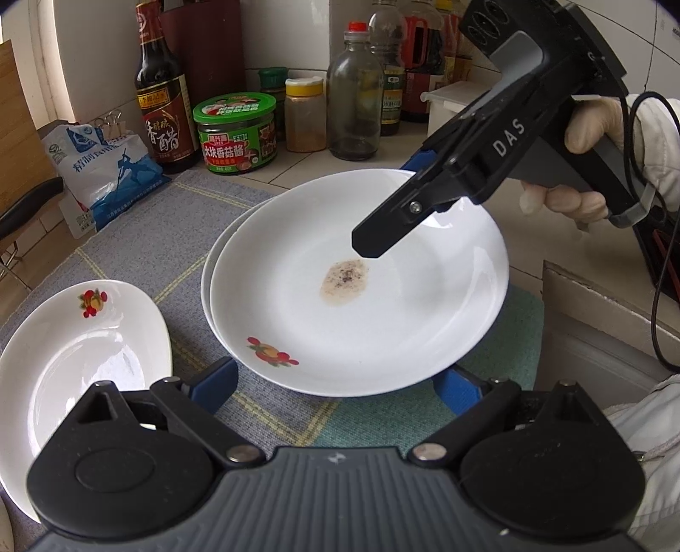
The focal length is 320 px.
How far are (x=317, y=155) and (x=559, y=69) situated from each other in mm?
326

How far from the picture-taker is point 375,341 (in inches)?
6.61

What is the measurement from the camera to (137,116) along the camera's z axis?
32.4cm

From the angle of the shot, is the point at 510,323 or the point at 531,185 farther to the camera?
the point at 510,323

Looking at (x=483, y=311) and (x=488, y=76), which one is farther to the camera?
(x=488, y=76)

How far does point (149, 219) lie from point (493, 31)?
34.9cm

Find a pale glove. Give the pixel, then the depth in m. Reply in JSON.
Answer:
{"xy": [567, 199], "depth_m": 0.150}

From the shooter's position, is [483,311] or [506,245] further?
[506,245]

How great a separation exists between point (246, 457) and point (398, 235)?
112 mm

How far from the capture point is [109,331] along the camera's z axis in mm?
191

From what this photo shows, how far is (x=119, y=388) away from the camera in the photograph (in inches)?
6.49

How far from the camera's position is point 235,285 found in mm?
181

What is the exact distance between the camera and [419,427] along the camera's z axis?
16.3 centimetres

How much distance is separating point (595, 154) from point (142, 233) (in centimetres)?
38.4

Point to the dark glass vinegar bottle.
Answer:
(163, 101)

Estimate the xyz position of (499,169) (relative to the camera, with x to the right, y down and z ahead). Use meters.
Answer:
(0.058, -0.041, 0.098)

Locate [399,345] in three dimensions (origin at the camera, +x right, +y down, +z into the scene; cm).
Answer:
(3.2, 3.2, 16.4)

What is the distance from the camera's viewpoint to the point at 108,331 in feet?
0.626

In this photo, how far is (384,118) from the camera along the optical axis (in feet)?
1.349
